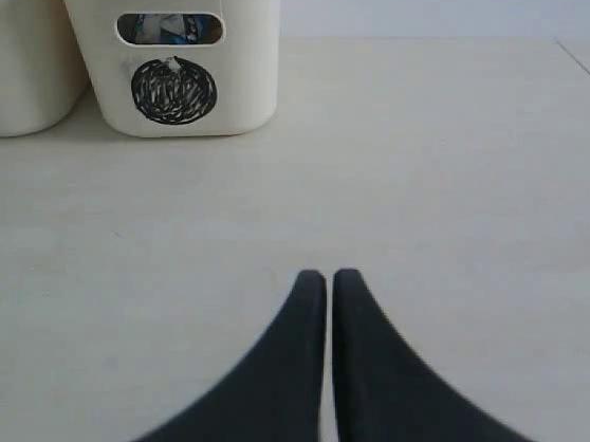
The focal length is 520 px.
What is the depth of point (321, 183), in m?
0.420
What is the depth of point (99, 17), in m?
0.387
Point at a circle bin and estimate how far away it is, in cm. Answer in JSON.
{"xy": [174, 93], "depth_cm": 43.5}
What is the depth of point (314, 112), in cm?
51.3
